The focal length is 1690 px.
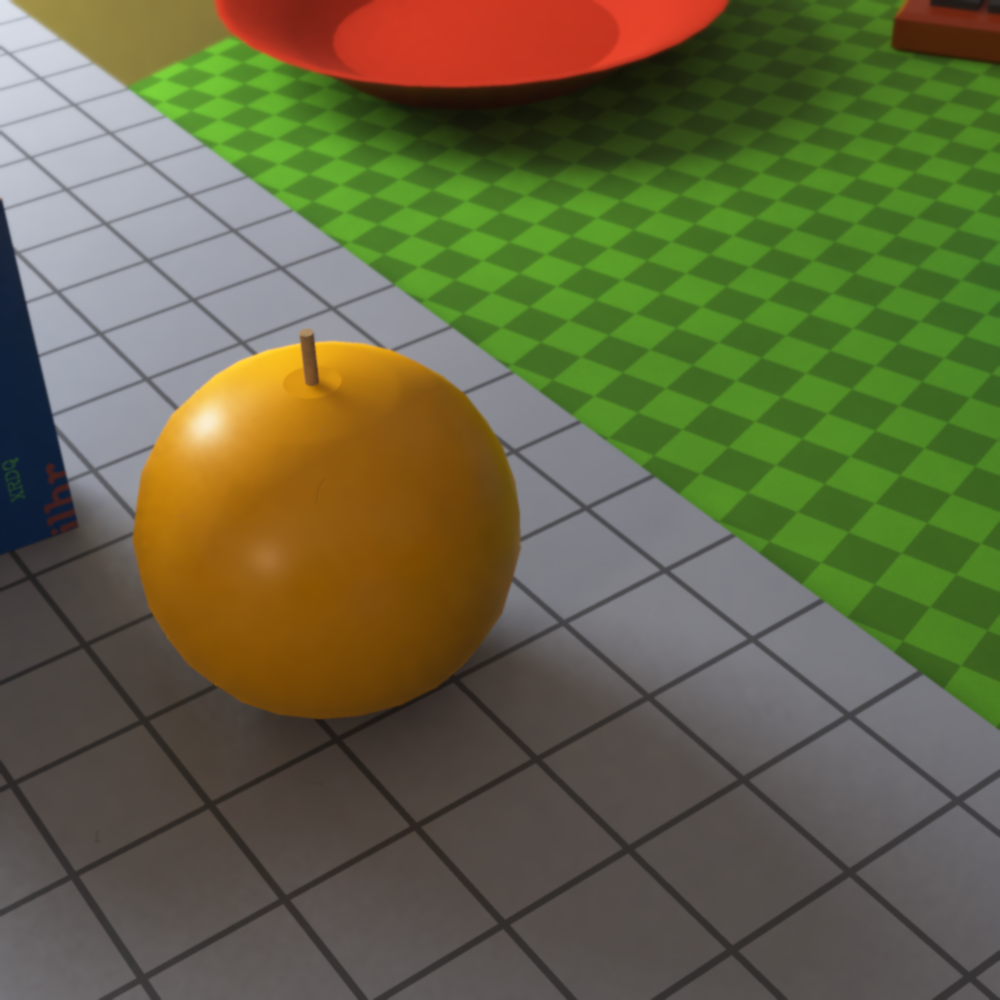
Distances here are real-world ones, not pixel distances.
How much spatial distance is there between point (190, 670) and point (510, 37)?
316 millimetres

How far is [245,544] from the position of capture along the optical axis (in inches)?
11.08

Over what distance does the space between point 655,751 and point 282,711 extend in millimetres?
69

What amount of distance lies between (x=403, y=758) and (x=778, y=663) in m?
0.076

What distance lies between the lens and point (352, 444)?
285 mm

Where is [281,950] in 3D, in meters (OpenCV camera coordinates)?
(-0.036, 0.075, 0.280)

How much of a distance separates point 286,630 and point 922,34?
371mm

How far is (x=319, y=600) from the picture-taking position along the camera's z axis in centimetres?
28.2

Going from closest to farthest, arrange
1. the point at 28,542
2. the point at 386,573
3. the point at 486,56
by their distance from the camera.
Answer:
1. the point at 386,573
2. the point at 28,542
3. the point at 486,56

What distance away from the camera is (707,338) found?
430 millimetres

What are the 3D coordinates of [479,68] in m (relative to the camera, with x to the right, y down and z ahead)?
(-0.007, -0.143, 0.557)

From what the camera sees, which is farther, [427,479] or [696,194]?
[696,194]

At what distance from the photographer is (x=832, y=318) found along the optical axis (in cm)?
43.6

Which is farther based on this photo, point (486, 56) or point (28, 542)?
point (486, 56)

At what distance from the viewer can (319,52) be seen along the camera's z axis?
22.21 inches

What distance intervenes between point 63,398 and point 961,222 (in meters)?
0.250

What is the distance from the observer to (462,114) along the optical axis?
53.9cm

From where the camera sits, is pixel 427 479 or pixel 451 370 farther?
pixel 451 370

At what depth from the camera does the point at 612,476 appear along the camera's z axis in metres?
0.380

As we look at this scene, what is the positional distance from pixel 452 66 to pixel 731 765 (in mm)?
320

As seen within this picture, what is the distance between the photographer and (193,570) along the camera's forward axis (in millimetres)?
287

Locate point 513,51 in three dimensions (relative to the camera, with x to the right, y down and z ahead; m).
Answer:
(0.005, -0.151, 0.568)

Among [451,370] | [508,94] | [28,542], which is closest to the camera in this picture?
[28,542]
